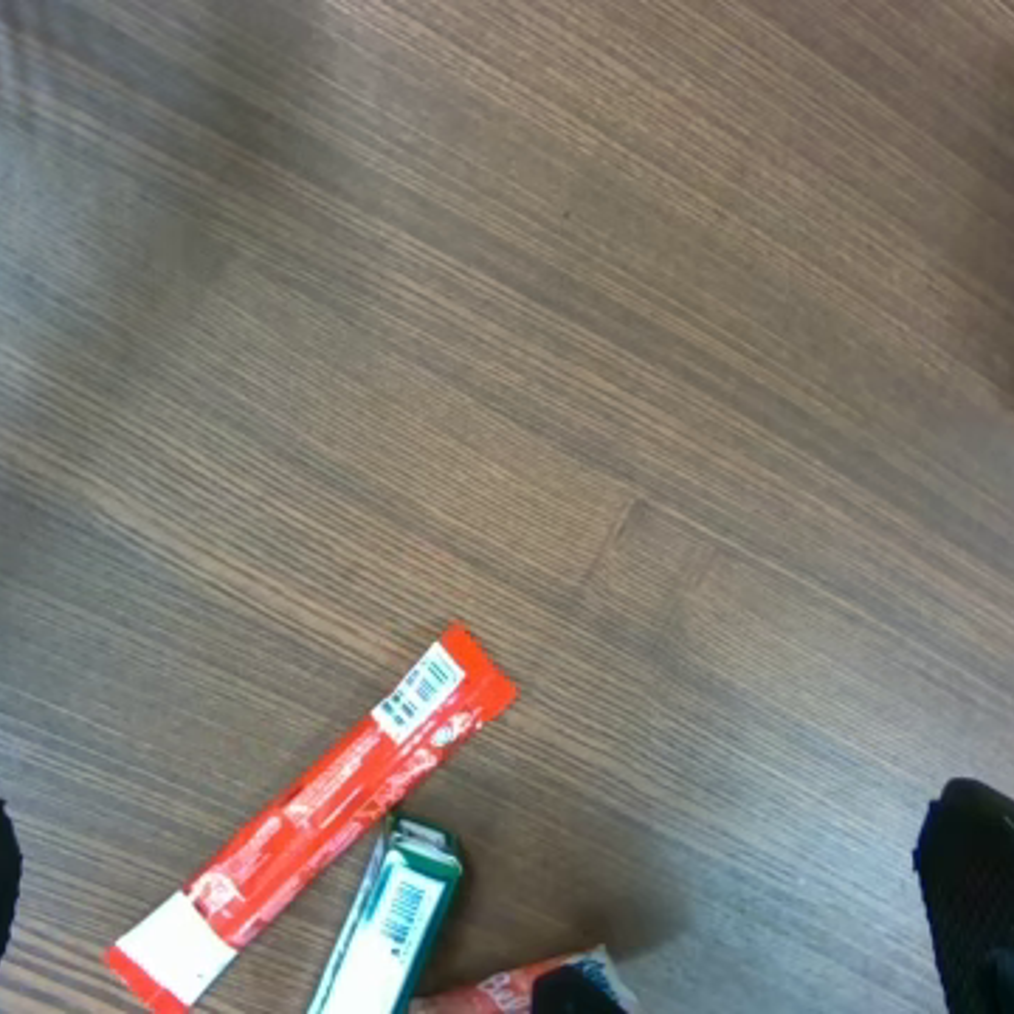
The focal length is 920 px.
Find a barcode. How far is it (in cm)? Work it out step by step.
Pixel: (435, 674)
Opposite edges: (385, 730), (450, 659)
Apparent span = √((450 - 385)² + (730 - 659)²) = 96 px
Real span ≈ 3.2 cm
Distance = focal length × real span / apparent span = 920 × 3.2 / 96 = 30.7 cm
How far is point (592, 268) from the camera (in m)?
0.329
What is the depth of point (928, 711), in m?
0.361
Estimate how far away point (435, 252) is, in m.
0.316
